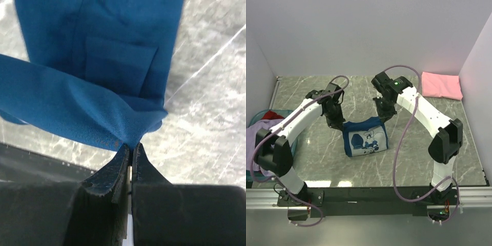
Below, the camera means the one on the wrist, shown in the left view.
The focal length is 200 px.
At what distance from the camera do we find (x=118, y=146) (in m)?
0.16

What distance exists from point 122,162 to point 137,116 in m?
0.07

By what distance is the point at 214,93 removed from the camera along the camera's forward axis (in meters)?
0.28

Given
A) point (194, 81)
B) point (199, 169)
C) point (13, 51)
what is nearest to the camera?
point (194, 81)

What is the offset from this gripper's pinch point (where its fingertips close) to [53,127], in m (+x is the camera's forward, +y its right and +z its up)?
(0.027, -0.067, 0.014)

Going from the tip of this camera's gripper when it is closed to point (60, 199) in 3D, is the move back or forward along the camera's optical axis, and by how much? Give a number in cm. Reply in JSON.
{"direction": "back", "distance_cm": 11.6}

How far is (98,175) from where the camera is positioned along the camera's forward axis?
0.284ft

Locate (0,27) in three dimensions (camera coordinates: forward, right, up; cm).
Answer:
(29.1, -17.0, 13.3)

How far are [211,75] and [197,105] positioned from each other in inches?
1.95

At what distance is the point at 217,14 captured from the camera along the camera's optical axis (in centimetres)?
22.3

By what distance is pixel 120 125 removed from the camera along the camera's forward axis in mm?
160

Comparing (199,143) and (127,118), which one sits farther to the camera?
(199,143)

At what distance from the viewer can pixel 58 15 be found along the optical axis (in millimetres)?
257

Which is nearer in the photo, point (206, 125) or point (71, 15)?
point (71, 15)

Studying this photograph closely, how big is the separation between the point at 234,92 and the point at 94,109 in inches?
8.29

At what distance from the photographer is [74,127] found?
17.0 centimetres

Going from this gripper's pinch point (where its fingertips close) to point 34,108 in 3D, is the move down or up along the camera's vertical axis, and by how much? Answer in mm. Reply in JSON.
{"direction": "up", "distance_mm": 30}

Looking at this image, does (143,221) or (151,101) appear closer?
(143,221)

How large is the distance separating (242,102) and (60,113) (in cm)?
24.9

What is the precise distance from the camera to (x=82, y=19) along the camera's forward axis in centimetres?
25.4

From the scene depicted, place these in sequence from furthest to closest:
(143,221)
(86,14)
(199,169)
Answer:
(199,169) > (86,14) > (143,221)

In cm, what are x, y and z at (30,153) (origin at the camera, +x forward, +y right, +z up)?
(43.9, -19.5, -6.4)

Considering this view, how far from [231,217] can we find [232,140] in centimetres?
33.3

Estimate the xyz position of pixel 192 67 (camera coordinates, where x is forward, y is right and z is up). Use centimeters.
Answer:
(26.5, 9.4, 7.5)

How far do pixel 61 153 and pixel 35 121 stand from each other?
9.95 inches

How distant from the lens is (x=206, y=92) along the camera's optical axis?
0.28m

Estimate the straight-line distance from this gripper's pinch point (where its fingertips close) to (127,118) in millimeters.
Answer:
26
